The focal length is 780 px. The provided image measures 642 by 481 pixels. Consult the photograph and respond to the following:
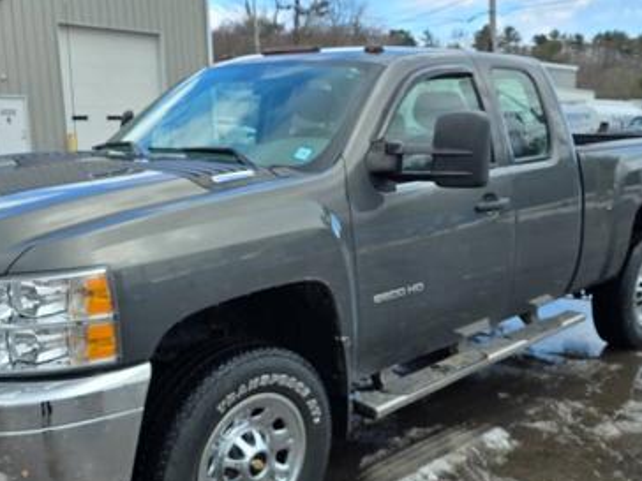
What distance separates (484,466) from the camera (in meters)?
3.87

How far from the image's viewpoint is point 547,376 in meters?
5.23

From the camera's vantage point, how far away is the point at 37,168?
3.28 m

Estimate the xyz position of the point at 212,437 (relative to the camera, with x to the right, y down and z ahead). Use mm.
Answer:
(-378, 692, 2755)

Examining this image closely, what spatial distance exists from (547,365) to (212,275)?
3505 mm

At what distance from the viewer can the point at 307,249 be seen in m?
2.98

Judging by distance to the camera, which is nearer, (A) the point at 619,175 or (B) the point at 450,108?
(B) the point at 450,108

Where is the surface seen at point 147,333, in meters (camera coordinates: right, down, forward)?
(-0.54, 0.29, 2.49)

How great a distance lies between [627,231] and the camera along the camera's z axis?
521 cm

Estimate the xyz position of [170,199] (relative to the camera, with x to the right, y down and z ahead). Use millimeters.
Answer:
(-515, -139, 2726)

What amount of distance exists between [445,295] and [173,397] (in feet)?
5.00

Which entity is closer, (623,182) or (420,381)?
(420,381)

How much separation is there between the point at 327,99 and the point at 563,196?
5.49 feet

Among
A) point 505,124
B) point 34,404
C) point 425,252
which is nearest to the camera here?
point 34,404

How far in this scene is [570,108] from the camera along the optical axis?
28127 mm

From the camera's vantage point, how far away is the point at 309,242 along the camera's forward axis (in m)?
2.99

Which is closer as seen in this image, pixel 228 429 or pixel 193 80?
pixel 228 429

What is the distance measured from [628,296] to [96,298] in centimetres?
423

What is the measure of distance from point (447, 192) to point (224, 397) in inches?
59.8

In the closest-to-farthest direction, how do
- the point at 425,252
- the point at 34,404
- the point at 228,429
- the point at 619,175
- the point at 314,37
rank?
1. the point at 34,404
2. the point at 228,429
3. the point at 425,252
4. the point at 619,175
5. the point at 314,37

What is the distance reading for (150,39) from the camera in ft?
64.2

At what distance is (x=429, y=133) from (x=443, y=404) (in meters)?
1.78

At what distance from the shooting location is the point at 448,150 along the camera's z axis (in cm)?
318
